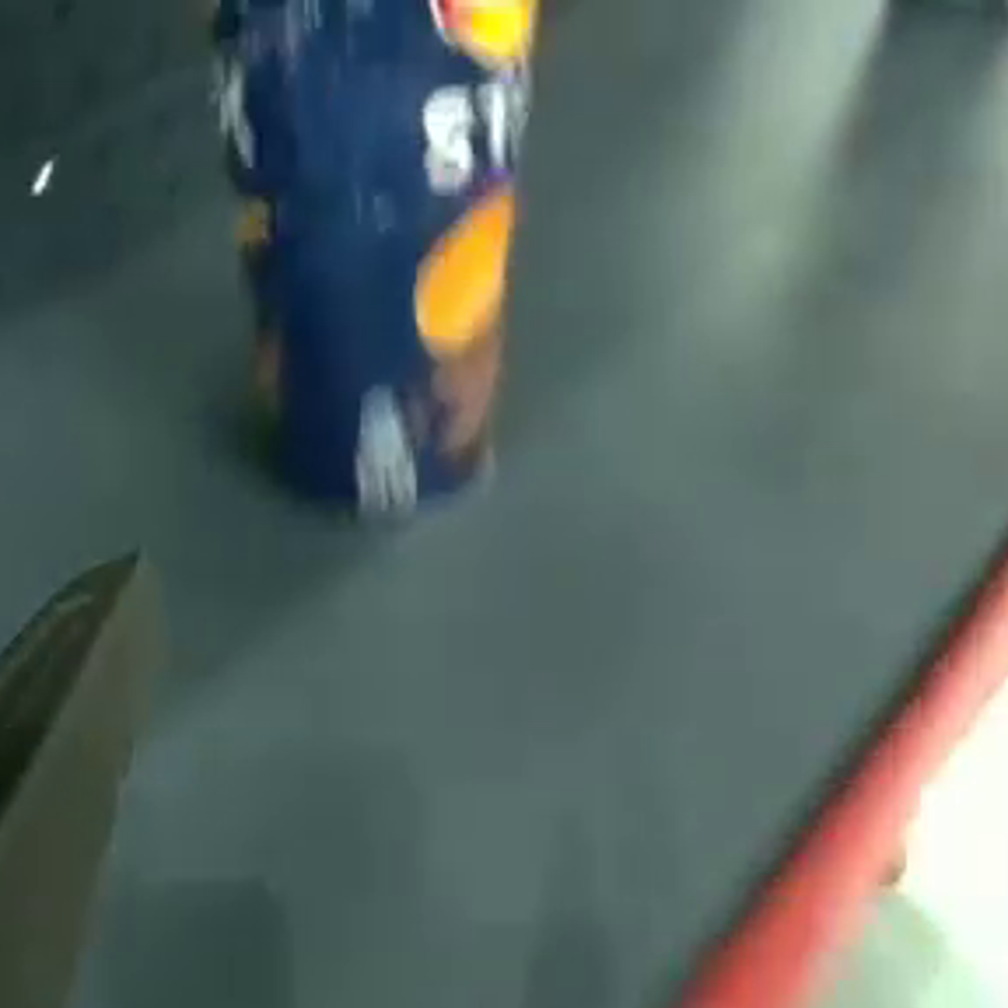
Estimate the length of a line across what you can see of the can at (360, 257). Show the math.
Physical size ≈ 6.2 cm
Edges: (243, 257), (509, 257)
Size in the image = 509 - 243 = 266 px
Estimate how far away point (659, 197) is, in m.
0.418
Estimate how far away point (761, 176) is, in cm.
43.0
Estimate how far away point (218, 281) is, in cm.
37.4
